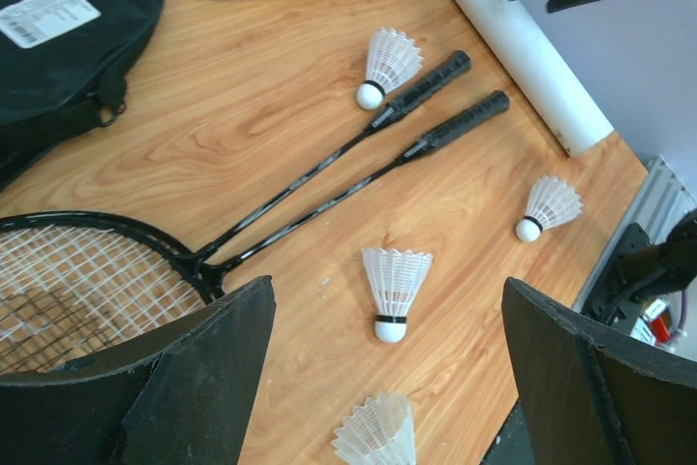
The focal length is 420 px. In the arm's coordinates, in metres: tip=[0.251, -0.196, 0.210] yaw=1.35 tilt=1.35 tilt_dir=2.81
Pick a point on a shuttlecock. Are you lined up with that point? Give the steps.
Shuttlecock: pixel (396, 268)
Where the gripper would land if lowered vertically: (270, 360)
Error right in the image ≈ 0.082 m
Error up in the image ≈ 0.072 m
Image right, in the arm's axes = (cos(yaw), sin(yaw)) = (cos(1.35), sin(1.35)) = (0.219, 0.976)
Image up, in the arm's axes = (-sin(yaw), cos(yaw)) = (-0.976, 0.219)
Move = error right · image right + error up · image up = 0.082 · (0.219, 0.976) + 0.072 · (-0.976, 0.219) = (-0.052, 0.096) m
Target = tip + move = (0.251, -0.196) + (-0.052, 0.096) = (0.199, -0.100) m
Length of the move = √((-0.052)² + 0.096²) = 0.109 m
Lined up (within 0.02 m)? 0.109 ≥ 0.02, so no
